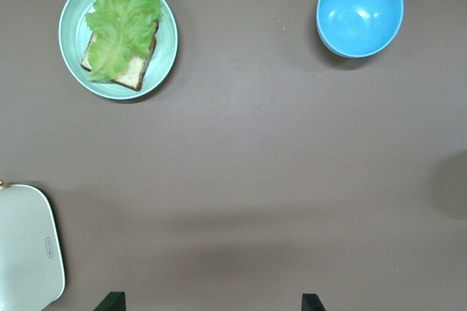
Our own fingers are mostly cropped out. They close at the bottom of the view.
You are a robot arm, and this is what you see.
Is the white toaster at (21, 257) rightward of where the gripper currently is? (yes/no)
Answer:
No
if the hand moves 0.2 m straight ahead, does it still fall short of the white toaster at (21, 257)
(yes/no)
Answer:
Yes
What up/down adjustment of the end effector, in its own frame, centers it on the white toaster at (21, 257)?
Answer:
0.071 m down
